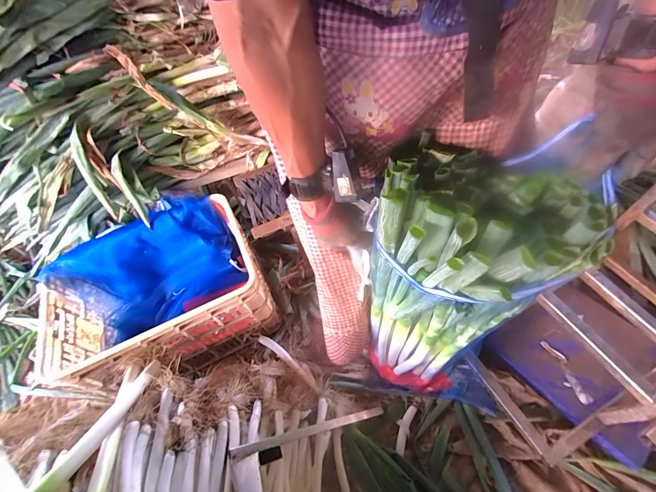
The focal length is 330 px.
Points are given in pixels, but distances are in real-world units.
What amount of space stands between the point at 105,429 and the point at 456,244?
0.739m

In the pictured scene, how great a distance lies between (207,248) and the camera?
1.004 metres

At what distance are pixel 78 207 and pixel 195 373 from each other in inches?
22.72

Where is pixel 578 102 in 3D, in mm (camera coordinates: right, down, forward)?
(859, -493, 1115)

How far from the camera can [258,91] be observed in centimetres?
30.9

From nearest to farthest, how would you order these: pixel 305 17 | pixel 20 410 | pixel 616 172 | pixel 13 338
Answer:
pixel 305 17, pixel 616 172, pixel 20 410, pixel 13 338

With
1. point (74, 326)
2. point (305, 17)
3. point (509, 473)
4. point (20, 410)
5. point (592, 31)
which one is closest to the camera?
point (305, 17)

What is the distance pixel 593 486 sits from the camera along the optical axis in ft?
2.460

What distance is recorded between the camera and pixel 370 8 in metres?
0.354

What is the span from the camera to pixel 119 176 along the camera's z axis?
0.868 meters

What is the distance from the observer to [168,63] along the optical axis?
2.995 ft

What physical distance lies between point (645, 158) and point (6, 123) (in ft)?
3.975

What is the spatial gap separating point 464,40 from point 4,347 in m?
1.660

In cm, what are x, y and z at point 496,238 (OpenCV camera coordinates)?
(19.3, -0.9, 37.1)

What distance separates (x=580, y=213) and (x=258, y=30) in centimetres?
41.7

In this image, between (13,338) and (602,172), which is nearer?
(602,172)

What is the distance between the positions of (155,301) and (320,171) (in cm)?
80.1

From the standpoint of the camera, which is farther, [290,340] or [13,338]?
[13,338]

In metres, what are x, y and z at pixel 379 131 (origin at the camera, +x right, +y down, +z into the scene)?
(0.068, -0.150, 0.423)

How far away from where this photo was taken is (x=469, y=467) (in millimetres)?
792

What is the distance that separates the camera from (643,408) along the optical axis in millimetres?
609

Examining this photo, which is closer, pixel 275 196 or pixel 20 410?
pixel 275 196

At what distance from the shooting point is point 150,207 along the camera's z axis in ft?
3.098
